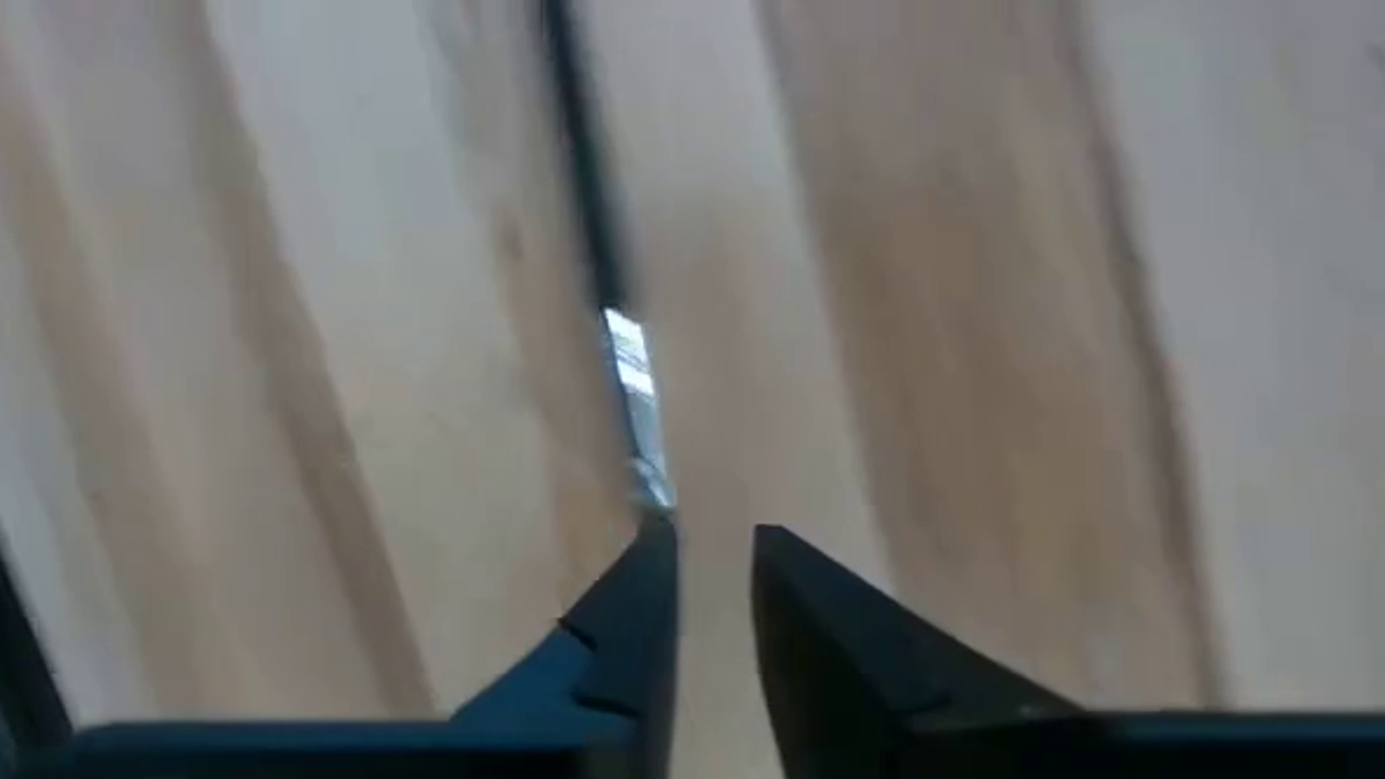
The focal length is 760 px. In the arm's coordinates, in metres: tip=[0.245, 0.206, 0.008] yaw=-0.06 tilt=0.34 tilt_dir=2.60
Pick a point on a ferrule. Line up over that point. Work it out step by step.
Ferrule: at (653, 487)
Spot straight below the gripper: (743, 517)
Gap right in the image: about -0.015 m
Gap up in the image: about 0.004 m
Image right, in the arm's axes = (cos(yaw), sin(yaw)) = (cos(-0.06), sin(-0.06)) = (0.998, -0.060)
Image up, in the arm's axes = (-sin(yaw), cos(yaw)) = (0.060, 0.998)
Move = gap right * image right + gap up * image up = -0.015 * (0.998, -0.060) + 0.004 * (0.060, 0.998) = (-0.015, 0.005) m
New position = tip + move = (0.245, 0.206) + (-0.015, 0.005) = (0.230, 0.211) m
Distance to move = sqrt((-0.015)^2 + 0.005^2) = 0.016 m
Lined up before moving (within 0.02 m)? 0.016 < 0.02, so yes
